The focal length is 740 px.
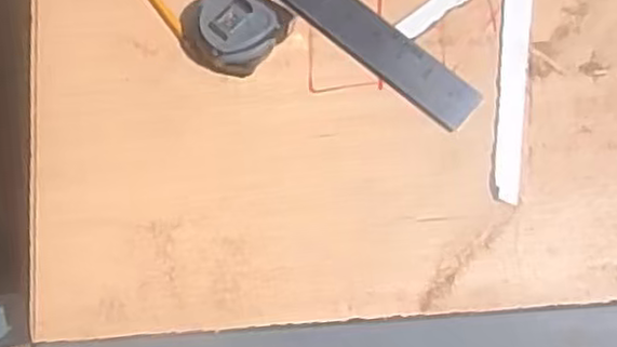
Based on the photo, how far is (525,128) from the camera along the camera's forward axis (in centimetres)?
58.5

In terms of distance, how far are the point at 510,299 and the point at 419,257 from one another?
7.2cm

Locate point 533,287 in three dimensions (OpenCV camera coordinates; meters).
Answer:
(0.165, 0.084, 0.555)

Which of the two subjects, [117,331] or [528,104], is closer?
[117,331]

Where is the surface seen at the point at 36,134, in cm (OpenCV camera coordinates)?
(-21.3, -3.0, 57.2)

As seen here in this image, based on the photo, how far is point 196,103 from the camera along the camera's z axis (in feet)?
1.904

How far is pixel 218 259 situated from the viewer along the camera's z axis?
0.553 meters

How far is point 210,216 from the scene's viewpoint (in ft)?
1.835

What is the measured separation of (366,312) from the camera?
0.546 metres

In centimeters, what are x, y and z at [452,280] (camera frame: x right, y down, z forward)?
(10.6, 7.9, 55.2)

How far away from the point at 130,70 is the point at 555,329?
1.236 feet

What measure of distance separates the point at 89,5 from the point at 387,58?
244mm

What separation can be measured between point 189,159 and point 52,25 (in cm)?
15.6

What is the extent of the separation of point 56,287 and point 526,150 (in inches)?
14.57

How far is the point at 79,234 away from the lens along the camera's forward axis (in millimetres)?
551

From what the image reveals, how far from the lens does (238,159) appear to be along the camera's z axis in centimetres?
57.2

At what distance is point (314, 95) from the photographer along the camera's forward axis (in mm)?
583

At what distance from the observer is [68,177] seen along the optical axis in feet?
1.855

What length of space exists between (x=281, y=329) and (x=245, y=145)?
0.142 meters
